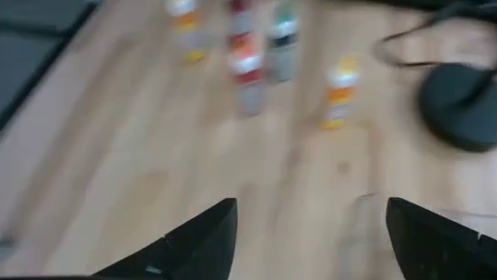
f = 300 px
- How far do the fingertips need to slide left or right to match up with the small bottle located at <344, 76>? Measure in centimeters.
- The horizontal offset in the image from the tool tip to the small bottle located at <344, 76> is 5.0 centimeters right.
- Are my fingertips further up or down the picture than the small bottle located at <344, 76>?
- In the picture, the fingertips appear further down.
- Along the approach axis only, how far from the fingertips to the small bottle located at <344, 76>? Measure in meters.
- The forward distance from the fingertips along the gripper's pointing direction to the small bottle located at <344, 76> is 0.260 meters.
